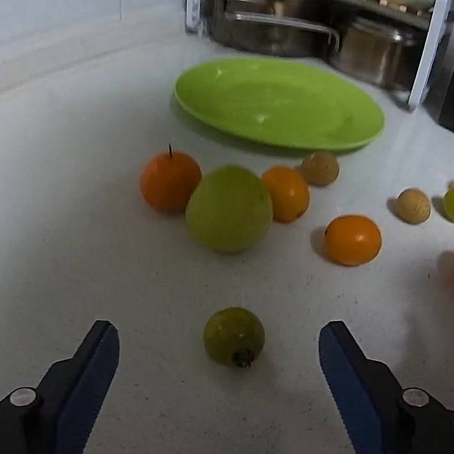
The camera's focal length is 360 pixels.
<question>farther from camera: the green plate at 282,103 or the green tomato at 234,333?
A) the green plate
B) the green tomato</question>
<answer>A</answer>
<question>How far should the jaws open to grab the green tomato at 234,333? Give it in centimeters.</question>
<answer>2.8 cm.</answer>
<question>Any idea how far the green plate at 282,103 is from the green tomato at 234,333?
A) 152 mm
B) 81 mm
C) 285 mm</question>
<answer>C</answer>
